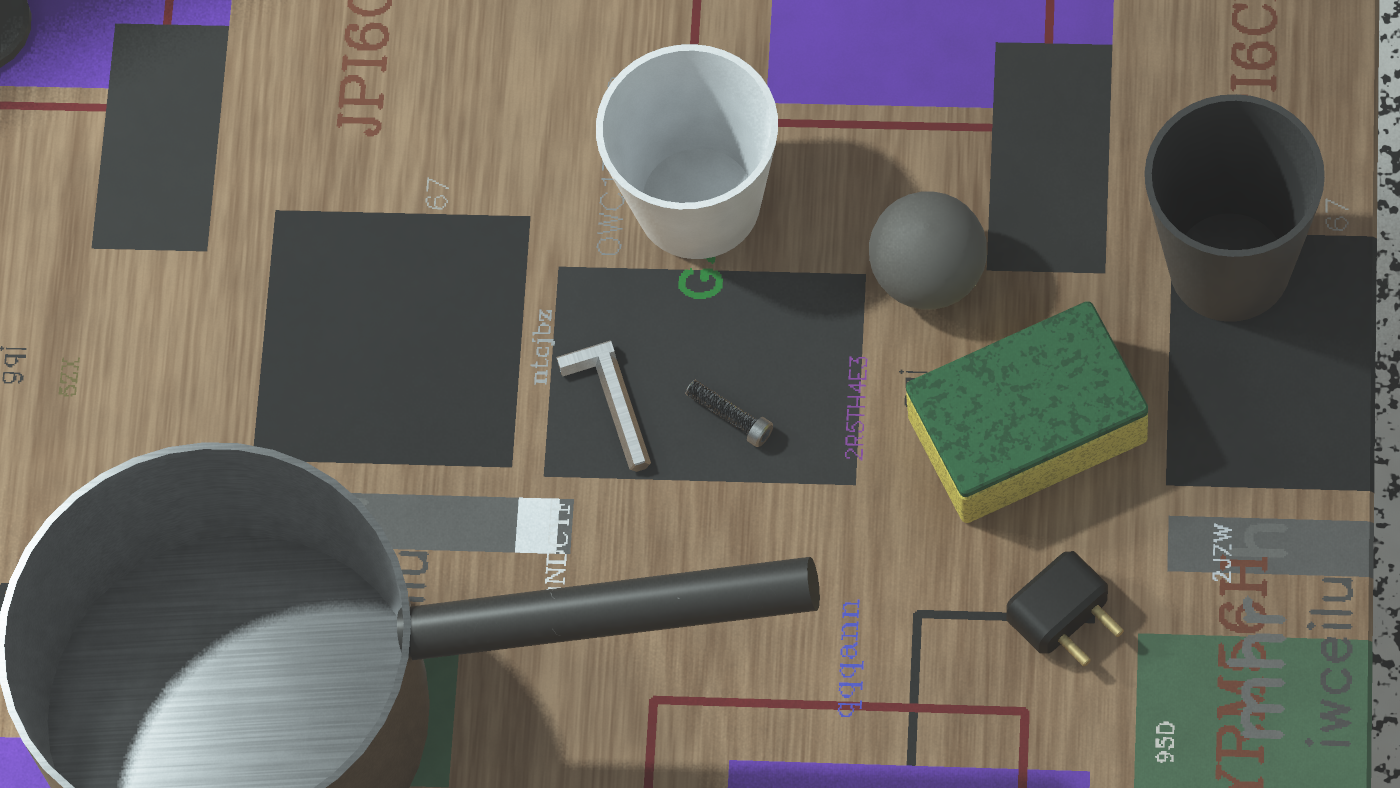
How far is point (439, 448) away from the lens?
2.473 m

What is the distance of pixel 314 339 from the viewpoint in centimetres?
249.7

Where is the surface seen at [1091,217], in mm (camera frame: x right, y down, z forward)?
(170, -77, 2496)

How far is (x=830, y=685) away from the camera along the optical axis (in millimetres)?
2419

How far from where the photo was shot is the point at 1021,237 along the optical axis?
8.184 feet

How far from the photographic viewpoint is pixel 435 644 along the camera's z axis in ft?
7.673

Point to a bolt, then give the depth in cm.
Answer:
(731, 413), 246.1 cm

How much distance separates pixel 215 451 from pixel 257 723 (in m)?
0.125

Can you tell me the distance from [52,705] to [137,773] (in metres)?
0.049

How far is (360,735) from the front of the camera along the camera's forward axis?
241.9 cm

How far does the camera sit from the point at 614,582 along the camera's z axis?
7.642 feet

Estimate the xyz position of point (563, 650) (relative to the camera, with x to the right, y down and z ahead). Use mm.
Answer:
(-58, 109, 2433)

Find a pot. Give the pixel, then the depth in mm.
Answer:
(274, 628), 2441 mm

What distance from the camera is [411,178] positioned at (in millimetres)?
2524

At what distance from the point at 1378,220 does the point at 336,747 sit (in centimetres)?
114.4

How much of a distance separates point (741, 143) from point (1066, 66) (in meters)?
0.150
